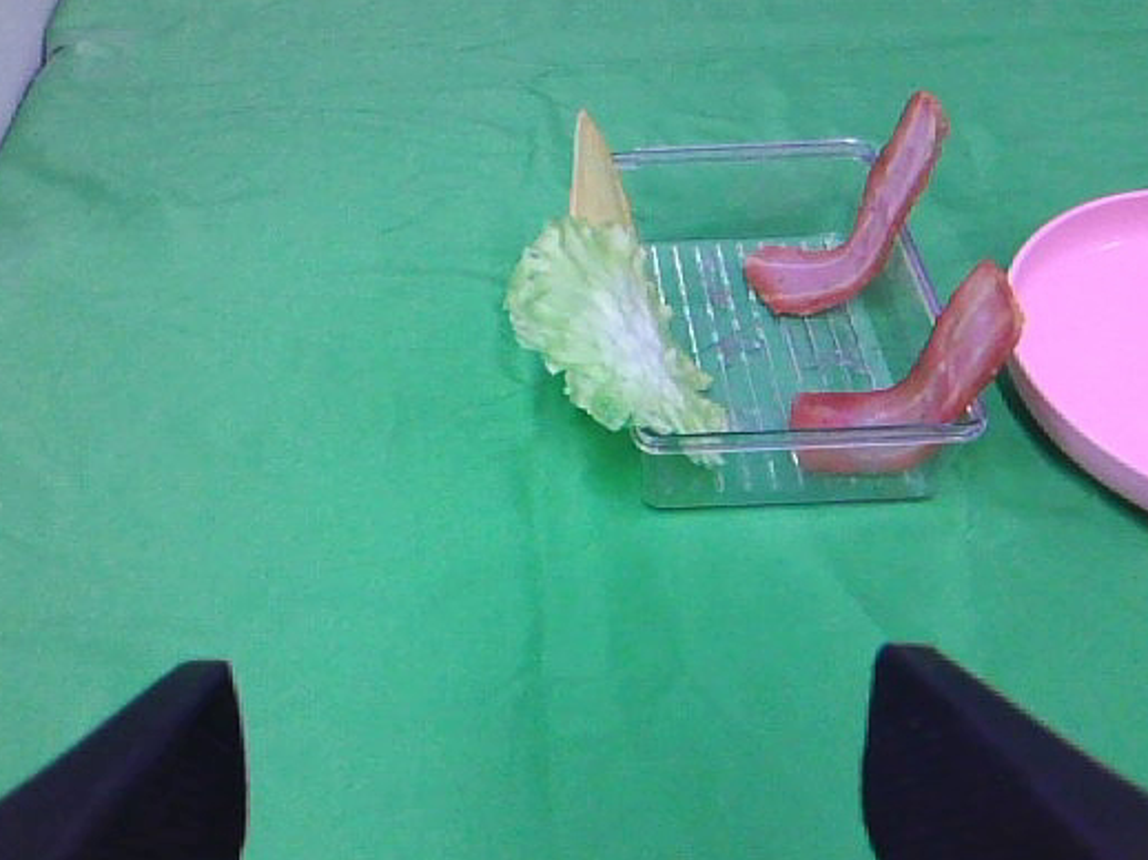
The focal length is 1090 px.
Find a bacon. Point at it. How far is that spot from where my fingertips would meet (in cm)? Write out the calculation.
Where the fingertips would meet: at (546, 728), depth ≈ 12.1 cm
Bacon: at (796, 280), depth ≈ 53.1 cm
Ahead = object depth − fingertip depth = 53.1 − 12.1 = 41.0 cm
Right of the fingertips ≈ 12.1 cm
Down from the fingertips ≈ -11.0 cm
Total distance = √(ahead² + right² + down²) = √(41.0² + 12.1² + (-11.0)²) = 44.1 cm
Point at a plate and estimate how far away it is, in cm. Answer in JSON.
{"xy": [1135, 366], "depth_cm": 49.3}
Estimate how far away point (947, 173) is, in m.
0.599
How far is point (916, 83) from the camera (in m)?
0.661
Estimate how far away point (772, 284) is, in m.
0.533
